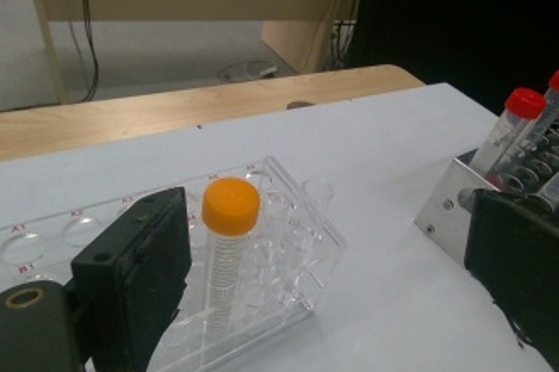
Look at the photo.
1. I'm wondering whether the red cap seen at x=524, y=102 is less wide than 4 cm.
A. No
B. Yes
B
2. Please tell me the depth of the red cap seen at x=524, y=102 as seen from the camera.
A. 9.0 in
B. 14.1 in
A
